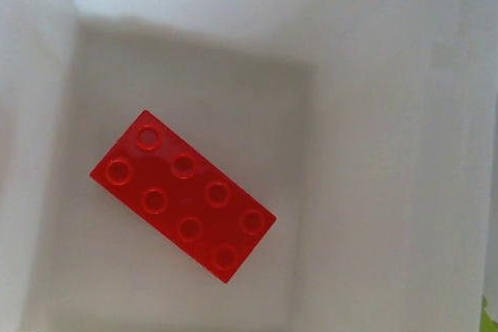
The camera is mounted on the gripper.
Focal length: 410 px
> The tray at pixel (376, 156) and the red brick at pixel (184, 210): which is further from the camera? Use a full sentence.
Between the tray at pixel (376, 156) and the red brick at pixel (184, 210), the one lying at greater depth is the red brick.
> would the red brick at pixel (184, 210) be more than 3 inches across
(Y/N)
N.
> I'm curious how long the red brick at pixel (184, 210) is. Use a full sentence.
Taking its longest dimension, the red brick at pixel (184, 210) measures about 2.4 inches.
